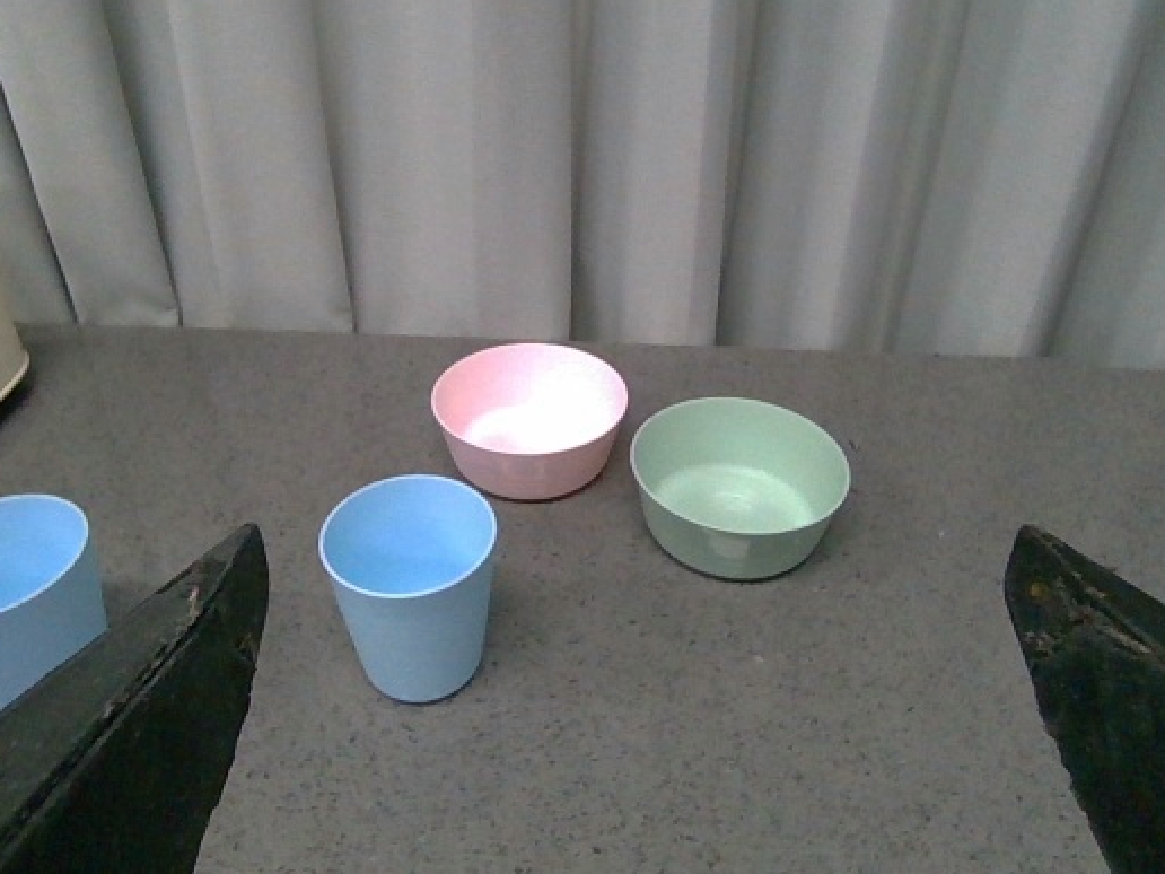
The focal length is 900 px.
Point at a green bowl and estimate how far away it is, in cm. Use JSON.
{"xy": [741, 482], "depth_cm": 54.7}
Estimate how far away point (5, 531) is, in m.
0.412
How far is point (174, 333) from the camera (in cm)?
72.0
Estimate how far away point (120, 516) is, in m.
0.531
